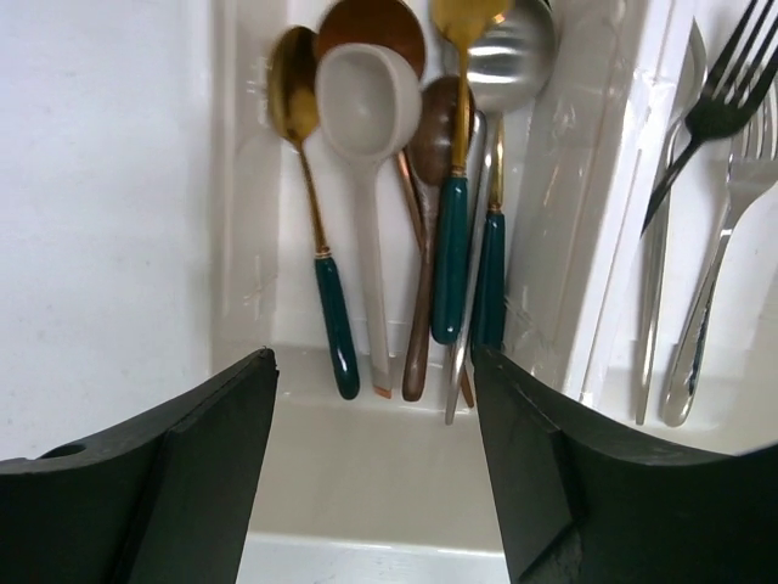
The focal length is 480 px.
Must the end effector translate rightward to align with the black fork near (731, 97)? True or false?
True
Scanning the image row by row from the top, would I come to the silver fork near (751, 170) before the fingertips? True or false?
True.
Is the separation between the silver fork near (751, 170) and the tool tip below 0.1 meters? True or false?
False
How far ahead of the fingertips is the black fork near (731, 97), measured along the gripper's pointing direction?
0.125 meters.
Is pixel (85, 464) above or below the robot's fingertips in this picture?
Below.
